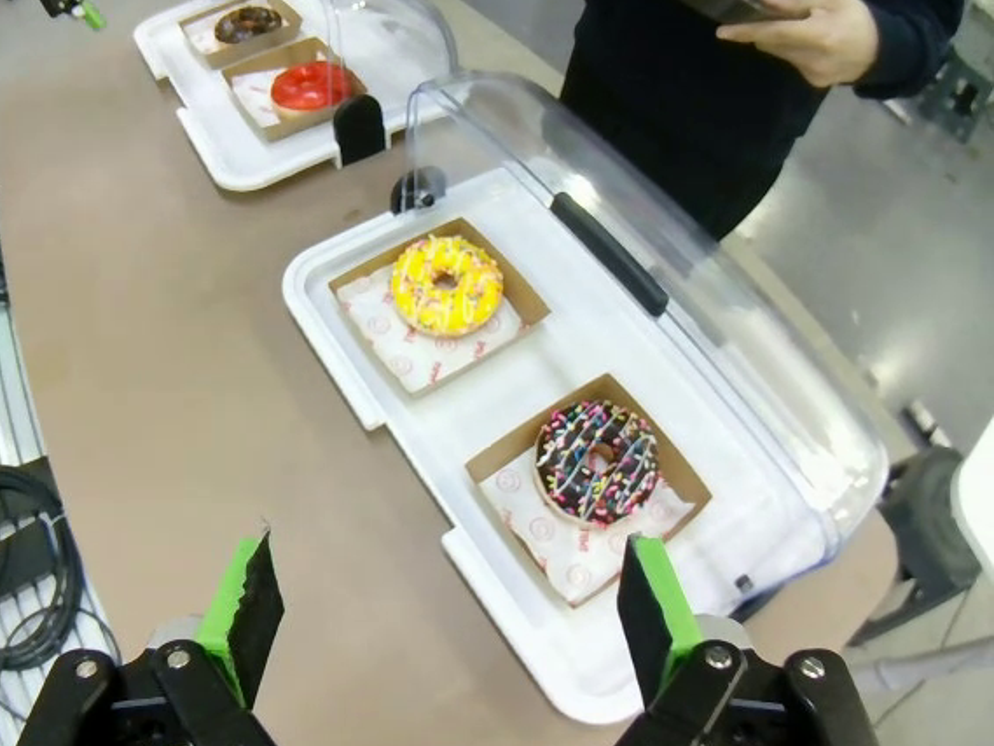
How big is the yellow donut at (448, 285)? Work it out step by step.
Real size ≈ 9.2 cm
Edge pixels: (392, 286), (502, 286)
Size in the image = 502 - 392 = 110 px
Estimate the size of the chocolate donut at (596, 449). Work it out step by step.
Real size ≈ 9.0 cm
Edge pixels: (593, 403), (601, 525)
Size in the image = √((601 - 593)² + (525 - 403)²) = 122 px
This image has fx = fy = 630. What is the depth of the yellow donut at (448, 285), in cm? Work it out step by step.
Distance = focal length × real size / size in the image = 630 × 9.2 / 110 = 52.7 cm
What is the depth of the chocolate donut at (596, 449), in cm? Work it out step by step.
Distance = focal length × real size / size in the image = 630 × 9.0 / 122 = 46.5 cm
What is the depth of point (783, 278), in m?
1.757
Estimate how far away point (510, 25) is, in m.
2.323
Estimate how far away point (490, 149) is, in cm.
39.9
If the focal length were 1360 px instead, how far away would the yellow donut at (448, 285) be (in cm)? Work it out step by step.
Distance = focal length × real size / size in the image = 1360 × 9.2 / 110 = 113.7 cm
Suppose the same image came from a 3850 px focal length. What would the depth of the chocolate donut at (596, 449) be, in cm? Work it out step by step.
Distance = focal length × real size / size in the image = 3850 × 9.0 / 122 = 284.0 cm
